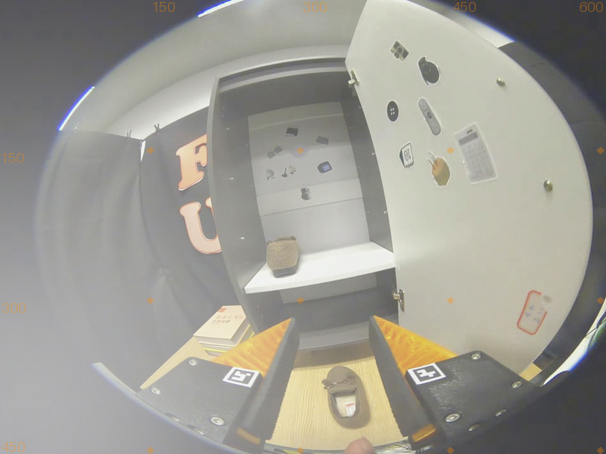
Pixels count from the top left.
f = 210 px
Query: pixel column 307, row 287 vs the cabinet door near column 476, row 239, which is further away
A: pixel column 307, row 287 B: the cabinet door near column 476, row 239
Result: A
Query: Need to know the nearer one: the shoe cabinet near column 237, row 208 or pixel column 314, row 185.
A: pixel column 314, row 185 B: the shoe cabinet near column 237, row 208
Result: B
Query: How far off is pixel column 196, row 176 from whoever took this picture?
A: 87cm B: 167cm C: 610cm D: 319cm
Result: A
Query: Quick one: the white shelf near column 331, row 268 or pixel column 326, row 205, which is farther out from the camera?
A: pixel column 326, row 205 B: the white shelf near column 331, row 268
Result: A
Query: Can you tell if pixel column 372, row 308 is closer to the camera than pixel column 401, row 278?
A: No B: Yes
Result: A
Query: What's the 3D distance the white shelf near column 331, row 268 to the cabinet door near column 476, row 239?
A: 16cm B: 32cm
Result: B
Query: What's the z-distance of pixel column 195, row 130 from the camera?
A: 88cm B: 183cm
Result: A
